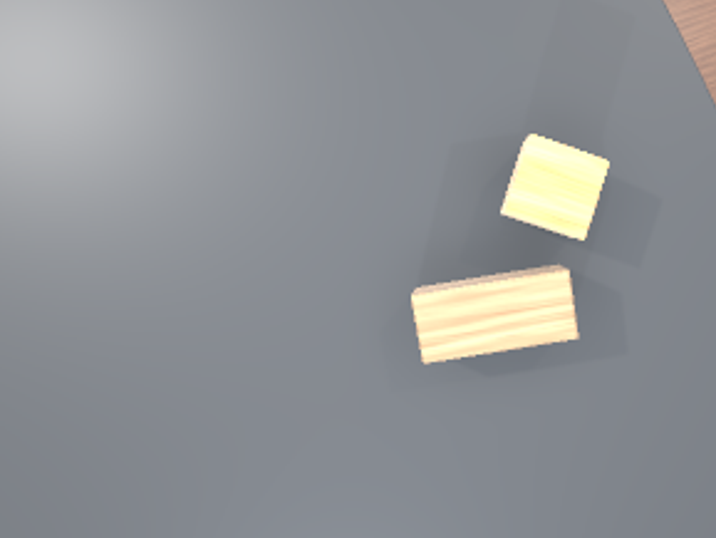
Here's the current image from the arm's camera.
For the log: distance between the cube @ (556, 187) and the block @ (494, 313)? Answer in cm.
6.7

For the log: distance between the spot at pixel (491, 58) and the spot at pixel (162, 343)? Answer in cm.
24.8

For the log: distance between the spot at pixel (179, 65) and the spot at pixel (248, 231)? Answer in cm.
10.8

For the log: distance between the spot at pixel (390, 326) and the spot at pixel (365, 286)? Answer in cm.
2.6

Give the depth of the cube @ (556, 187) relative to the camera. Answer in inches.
11.3

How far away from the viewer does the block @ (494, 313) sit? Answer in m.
0.300

